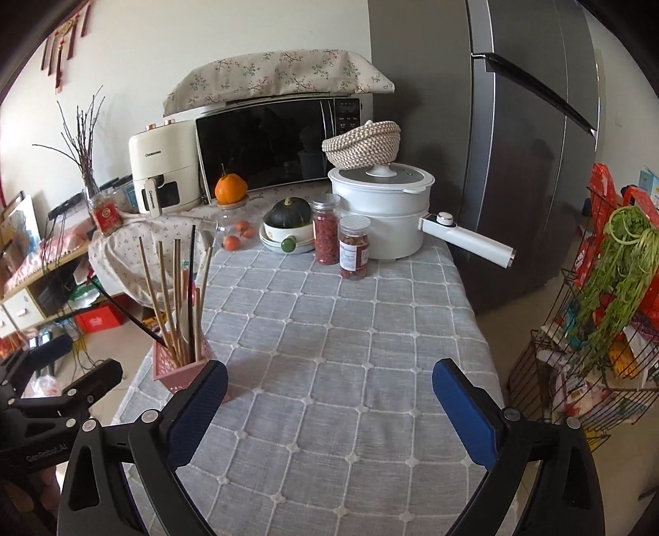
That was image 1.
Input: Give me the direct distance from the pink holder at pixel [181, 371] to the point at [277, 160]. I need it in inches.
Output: 22.7
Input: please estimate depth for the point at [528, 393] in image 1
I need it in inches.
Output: 16.5
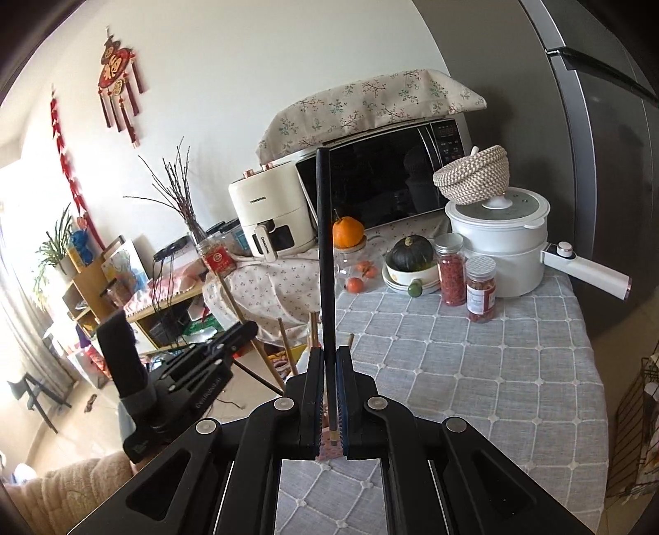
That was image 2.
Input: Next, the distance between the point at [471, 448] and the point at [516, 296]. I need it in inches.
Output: 19.8
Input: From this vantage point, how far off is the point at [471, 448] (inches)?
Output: 2.1
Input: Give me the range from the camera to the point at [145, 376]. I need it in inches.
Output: 5.6
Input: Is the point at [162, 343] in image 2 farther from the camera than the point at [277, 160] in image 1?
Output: yes
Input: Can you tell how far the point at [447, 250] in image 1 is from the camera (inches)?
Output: 22.7
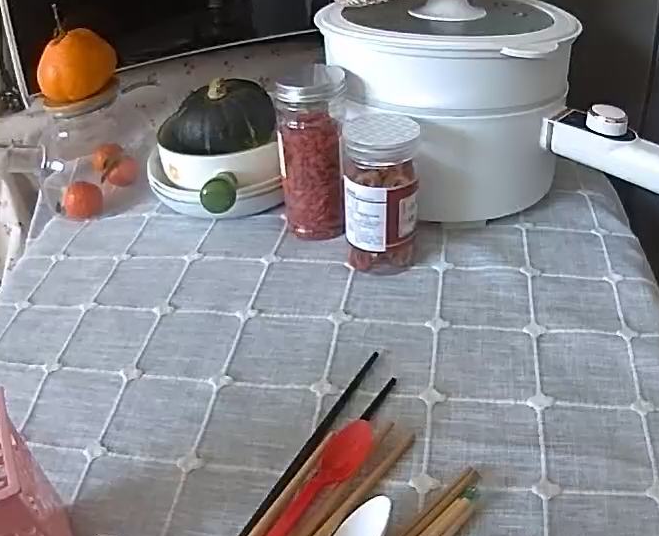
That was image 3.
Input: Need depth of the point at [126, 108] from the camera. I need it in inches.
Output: 23.9
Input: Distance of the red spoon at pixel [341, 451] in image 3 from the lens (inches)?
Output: 13.6
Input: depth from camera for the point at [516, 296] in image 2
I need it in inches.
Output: 16.6
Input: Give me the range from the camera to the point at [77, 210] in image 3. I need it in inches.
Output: 23.8
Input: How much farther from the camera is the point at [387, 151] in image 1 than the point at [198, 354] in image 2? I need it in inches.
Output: 8.4
